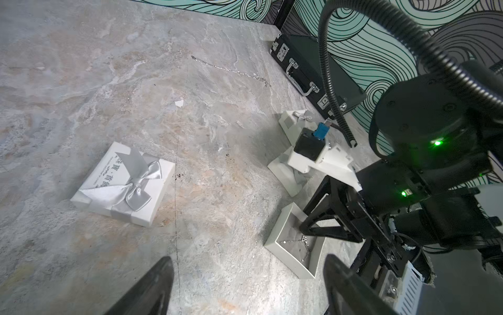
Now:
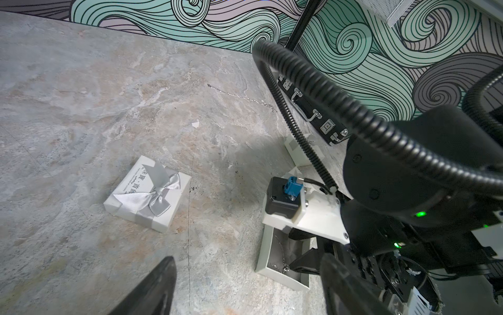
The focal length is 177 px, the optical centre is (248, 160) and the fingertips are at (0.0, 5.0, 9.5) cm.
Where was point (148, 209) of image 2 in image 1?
[124, 204]
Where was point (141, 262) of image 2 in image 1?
[123, 260]
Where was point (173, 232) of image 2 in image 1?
[158, 224]
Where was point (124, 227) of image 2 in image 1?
[101, 223]
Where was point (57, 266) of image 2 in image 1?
[23, 273]
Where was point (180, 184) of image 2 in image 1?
[162, 173]
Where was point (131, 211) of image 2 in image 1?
[104, 207]
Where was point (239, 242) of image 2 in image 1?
[232, 230]
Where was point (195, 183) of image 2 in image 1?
[181, 170]
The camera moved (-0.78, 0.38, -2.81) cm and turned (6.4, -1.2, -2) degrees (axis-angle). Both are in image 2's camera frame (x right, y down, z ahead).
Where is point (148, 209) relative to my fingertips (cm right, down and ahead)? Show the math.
In image 1: (124, 204)
Lens distortion: small
With the camera's turn undone = (124, 204) rotated by (-6.4, 1.2, 2) degrees = (124, 220)
Parallax in x = 124 − 148 = -24 px
Pixels from centre = 124 − 248 = -124 px
Depth = (focal length × move right − pixels from centre × move ahead) ÷ parallax = (177 × (-0.78) − (-124) × (-2.81)) ÷ (-24) = (-138.06 − 348.44) ÷ (-24) = -486.5 ÷ (-24) = 20.3 cm
Right of the camera ≈ -11.5 cm
Down from the camera ≈ 5.2 cm
From the fingertips = (right, down, depth) − fingertips = (-11.5, 5.2, 20.3) − (0.0, 5.0, 9.5) = (-11.5, 0.2, 10.8) cm
Between the fingers? no
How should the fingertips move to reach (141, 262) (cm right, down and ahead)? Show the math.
In image 1: (123, 260)
Lens distortion: small
With the camera's turn undone = (123, 260) rotated by (-6.4, 1.2, 2) degrees = (116, 281)
Parallax in x = 116 − 141 = -25 px
Pixels from centre = 116 − 248 = -132 px
Depth = (focal length × move right − pixels from centre × move ahead) ÷ parallax = (177 × (-0.78) − (-132) × (-2.81)) ÷ (-25) = (-138.06 − 370.92) ÷ (-25) = -508.98 ÷ (-25) = 20.4 cm
Right of the camera ≈ -12.4 cm
Down from the camera ≈ 10.9 cm
From the fingertips = (right, down, depth) − fingertips = (-12.4, 10.9, 20.4) − (0.0, 5.0, 9.5) = (-12.4, 5.9, 10.9) cm
Between the fingers? no
